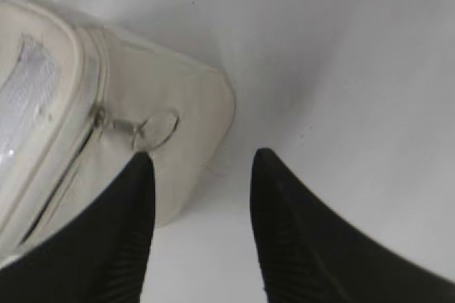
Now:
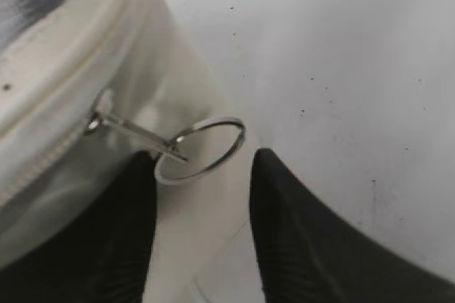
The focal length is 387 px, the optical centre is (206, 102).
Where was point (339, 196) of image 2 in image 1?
[280, 133]
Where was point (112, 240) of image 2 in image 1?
on the gripper
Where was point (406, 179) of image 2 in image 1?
[313, 116]
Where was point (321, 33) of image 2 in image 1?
[255, 34]
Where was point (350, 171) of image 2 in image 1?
[283, 117]
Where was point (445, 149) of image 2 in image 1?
[331, 94]
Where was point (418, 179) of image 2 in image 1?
[319, 114]
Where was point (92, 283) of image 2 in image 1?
on the gripper
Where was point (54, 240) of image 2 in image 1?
on the gripper
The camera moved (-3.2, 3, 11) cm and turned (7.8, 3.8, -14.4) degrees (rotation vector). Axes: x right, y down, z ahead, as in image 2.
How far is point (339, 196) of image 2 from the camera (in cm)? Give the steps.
Same point in image 1: (280, 133)
Lens distortion: small
Corrected for the turn = (280, 133) rotated by (-7.8, -3.8, 14.4) degrees = (239, 200)
Disparity in x = 239 - 339 = -100 px
Pixels from centre = 239 - 206 = 33 px
Depth = (focal length * move right - pixels from centre * move ahead) / disparity = (387 * (-3.2) - 33 * 11) / (-100) = (-1238.4 - 363) / (-100) = -1601.4 / (-100) = 16.0 cm
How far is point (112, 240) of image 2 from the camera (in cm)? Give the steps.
Same point in image 1: it moves with the camera, so can't triangulate
Depth: about 7.5 cm
